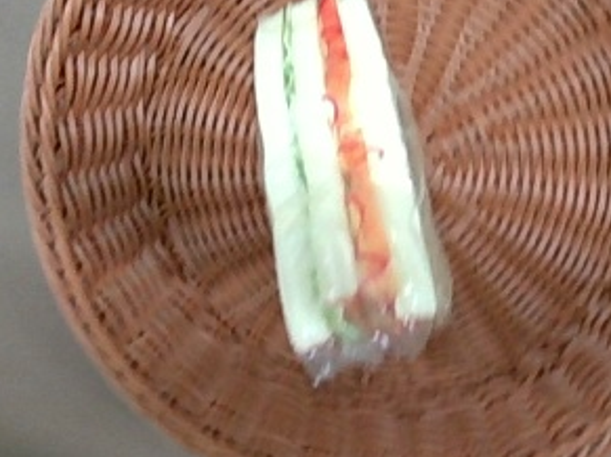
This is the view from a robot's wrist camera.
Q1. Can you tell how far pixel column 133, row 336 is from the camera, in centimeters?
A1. Roughly 35.3 centimeters.

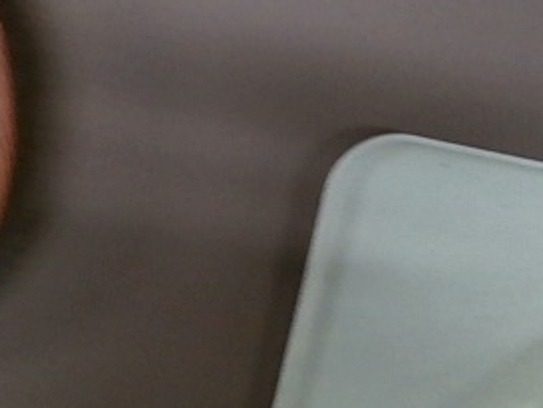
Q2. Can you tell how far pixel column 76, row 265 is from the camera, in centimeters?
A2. Roughly 40.5 centimeters.

